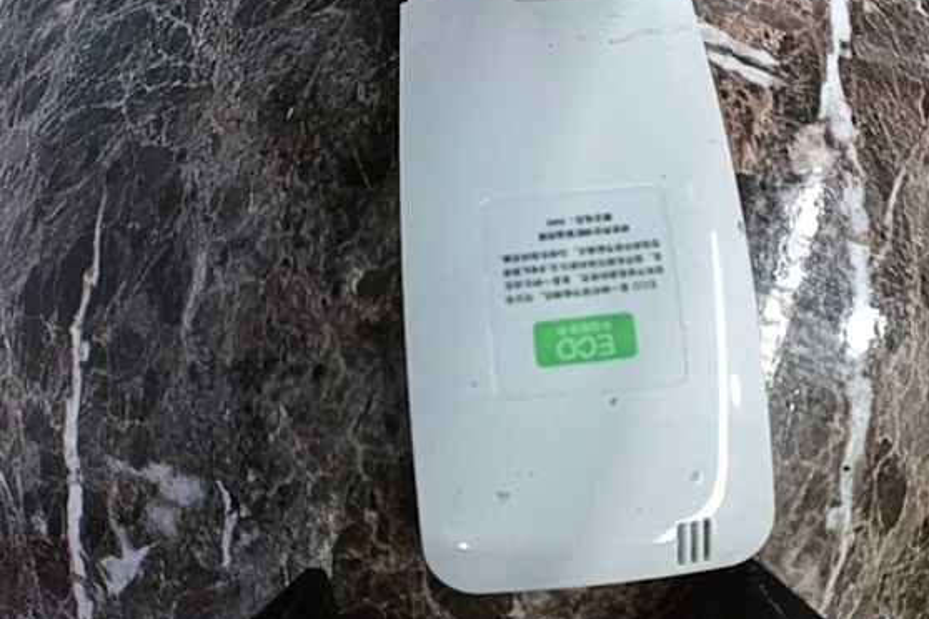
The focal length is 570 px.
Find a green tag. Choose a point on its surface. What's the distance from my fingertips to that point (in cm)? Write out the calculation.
Where the fingertips would meet: at (532, 599), depth ~ 9.2 cm
Green tag: at (590, 340), depth ~ 8.4 cm
Ahead = object depth - fingertip depth = 8.4 - 9.2 = -0.8 cm
Right of the fingertips ~ 0.8 cm
Down from the fingertips ~ -4.8 cm
Total distance = sqrt(ahead**2 + right**2 + down**2) = sqrt((-0.8)**2 + 0.8**2 + (-4.8)**2) = 4.9 cm
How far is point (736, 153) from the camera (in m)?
0.105
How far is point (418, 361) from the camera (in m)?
0.085
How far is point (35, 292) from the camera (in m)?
0.107
